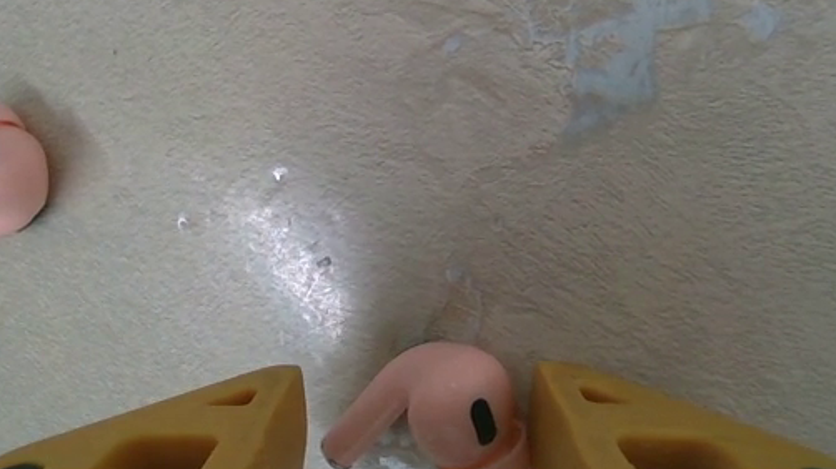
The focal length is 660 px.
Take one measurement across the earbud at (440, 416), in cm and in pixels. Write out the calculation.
True size ≈ 2.5 cm
Edges: (359, 396), (526, 438)
Apparent size = √((526 - 359)² + (438 - 396)²) = 172 px
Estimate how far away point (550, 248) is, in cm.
9.3
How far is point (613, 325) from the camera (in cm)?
9.1
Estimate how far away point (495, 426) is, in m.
0.086
